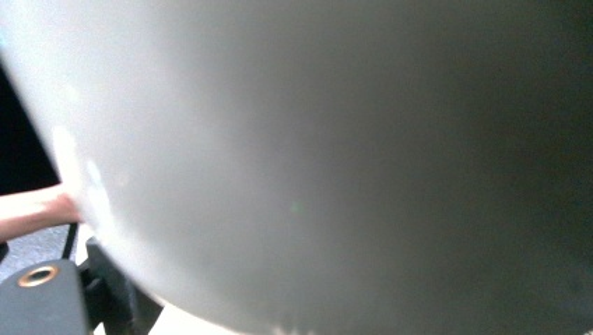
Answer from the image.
Query: Tell me the distance between the camera and the point at [56, 212]. In cm, please.
Result: 37.0 centimeters.
